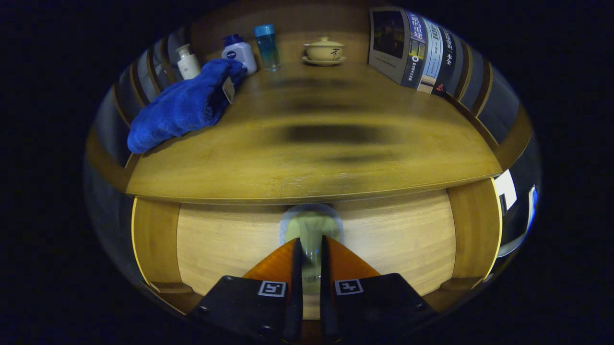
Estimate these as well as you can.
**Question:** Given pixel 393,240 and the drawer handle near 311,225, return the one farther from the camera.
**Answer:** pixel 393,240

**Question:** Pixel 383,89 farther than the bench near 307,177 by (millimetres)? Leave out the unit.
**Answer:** 67

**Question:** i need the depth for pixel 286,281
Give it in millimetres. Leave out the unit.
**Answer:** 70

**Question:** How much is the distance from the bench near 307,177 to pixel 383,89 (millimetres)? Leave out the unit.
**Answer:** 195

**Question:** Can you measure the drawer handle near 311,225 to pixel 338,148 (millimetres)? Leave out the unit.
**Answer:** 92

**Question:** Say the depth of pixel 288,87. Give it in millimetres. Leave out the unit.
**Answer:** 184

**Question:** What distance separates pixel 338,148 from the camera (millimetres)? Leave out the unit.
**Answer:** 118

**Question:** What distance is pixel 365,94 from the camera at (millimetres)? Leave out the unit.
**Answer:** 163

